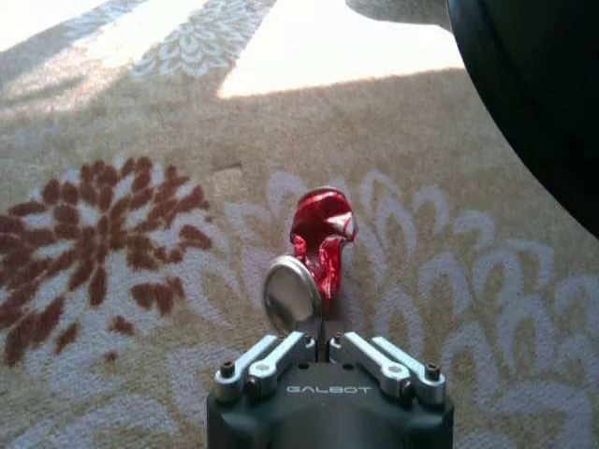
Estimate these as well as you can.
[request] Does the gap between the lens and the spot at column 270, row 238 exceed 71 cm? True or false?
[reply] false
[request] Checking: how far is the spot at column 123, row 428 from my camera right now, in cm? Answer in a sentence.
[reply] From where the picture was taken, the spot at column 123, row 428 is about 20.6 cm away.
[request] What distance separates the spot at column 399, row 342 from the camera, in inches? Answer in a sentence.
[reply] In this image, the depth of the spot at column 399, row 342 is roughly 10.3 in.
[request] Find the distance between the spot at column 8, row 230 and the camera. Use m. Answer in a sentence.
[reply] The spot at column 8, row 230 is at a depth of 0.295 m.
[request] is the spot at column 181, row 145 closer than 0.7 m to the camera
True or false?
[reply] true
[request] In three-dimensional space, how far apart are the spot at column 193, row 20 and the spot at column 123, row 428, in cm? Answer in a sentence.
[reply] In the real scene, the spot at column 193, row 20 and the spot at column 123, row 428 are separated by 66.3 cm, point to point.
